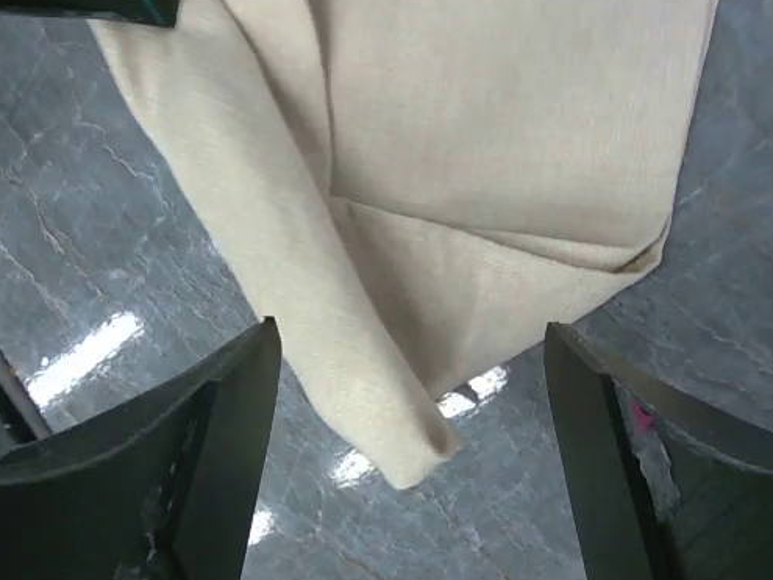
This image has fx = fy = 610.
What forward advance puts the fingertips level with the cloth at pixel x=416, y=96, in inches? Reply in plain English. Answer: Only counting the approach direction, the cloth at pixel x=416, y=96 is forward of the fingertip plane by 5.2 inches.
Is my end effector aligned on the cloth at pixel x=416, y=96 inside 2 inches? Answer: Yes.
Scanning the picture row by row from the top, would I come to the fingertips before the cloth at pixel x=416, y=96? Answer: No.
